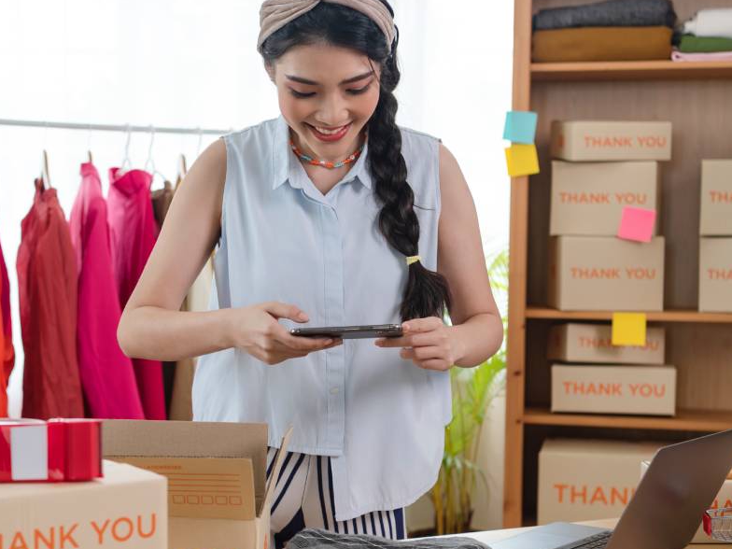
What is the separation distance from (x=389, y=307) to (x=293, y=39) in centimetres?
46

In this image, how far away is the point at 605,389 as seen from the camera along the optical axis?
10.6 ft

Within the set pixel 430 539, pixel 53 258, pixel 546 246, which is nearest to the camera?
pixel 430 539

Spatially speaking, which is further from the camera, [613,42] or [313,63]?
[613,42]

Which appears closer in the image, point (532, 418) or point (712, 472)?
point (712, 472)

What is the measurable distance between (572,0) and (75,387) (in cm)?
204

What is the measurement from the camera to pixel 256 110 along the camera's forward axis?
3682mm

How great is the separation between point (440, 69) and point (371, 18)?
89.8 inches

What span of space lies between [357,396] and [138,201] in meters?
1.67

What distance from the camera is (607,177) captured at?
3204mm

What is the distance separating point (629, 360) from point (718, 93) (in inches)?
36.8

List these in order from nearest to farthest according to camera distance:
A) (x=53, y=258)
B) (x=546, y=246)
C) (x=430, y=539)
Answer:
1. (x=430, y=539)
2. (x=53, y=258)
3. (x=546, y=246)

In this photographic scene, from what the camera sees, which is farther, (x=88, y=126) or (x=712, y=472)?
(x=88, y=126)

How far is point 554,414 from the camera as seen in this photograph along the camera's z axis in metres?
3.34

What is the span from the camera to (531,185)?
11.5ft

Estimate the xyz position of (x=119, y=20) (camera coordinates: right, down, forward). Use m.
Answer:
(-0.86, -0.89, 3.58)

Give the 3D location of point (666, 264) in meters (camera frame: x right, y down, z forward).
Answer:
(0.99, -0.03, 3.47)

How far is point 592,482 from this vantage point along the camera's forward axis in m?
3.16

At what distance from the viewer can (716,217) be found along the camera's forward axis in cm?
318

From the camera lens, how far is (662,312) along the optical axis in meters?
3.21

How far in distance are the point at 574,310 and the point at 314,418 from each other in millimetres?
1742

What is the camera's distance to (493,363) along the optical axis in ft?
12.3

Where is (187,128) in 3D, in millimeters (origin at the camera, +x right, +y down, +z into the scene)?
(-617, -505, 3542)
